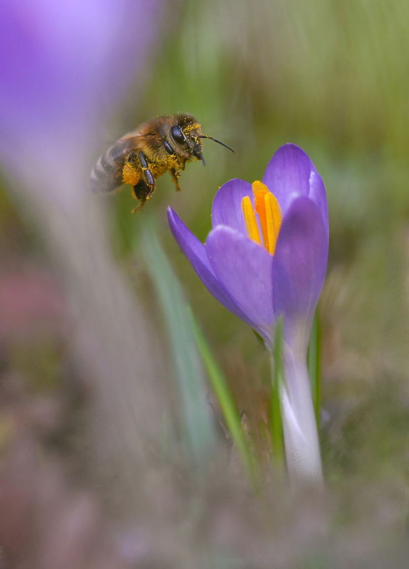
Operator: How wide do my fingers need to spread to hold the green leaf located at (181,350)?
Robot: 0.3 centimetres
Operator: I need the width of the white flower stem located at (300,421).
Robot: 0.4 centimetres
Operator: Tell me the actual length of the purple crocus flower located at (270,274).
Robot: 4.0 centimetres
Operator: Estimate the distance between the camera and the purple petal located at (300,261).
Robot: 8.8 centimetres
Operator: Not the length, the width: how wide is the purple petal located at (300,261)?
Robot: 0.6 centimetres
